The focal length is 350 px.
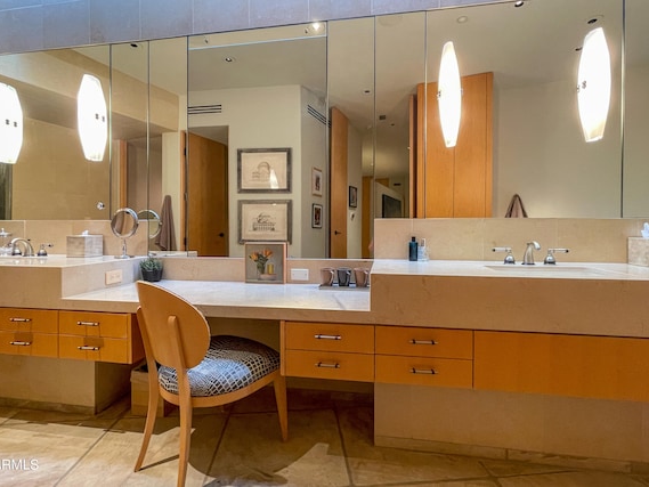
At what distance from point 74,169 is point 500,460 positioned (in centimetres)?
298

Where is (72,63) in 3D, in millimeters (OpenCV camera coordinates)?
(-1692, -1209, 2321)

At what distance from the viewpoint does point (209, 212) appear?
215 centimetres

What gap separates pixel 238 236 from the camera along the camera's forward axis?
211cm

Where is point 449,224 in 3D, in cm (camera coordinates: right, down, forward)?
(69, -11, 193)

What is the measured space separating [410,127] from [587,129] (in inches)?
35.5

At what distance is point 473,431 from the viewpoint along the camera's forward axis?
1.59 m

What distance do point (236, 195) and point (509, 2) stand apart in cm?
182

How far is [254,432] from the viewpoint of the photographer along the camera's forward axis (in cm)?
176

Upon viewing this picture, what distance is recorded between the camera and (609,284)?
1.22 metres

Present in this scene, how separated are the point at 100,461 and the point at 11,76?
2546mm

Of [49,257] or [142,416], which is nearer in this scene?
[142,416]

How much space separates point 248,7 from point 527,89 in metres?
1.70

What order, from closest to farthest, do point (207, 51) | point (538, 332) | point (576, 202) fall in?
point (538, 332) → point (576, 202) → point (207, 51)

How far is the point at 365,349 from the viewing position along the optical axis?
138 cm

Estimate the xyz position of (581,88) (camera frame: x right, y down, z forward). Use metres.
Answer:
(1.34, -0.81, 1.83)

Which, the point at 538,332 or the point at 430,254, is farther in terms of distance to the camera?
the point at 430,254

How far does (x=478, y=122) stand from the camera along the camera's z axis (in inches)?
75.5

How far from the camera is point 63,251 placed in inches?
92.8

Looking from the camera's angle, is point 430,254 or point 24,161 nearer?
point 430,254

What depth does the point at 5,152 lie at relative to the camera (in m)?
2.41

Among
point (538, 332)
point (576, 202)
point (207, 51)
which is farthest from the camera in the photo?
point (207, 51)

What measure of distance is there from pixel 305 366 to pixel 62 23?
9.20 feet
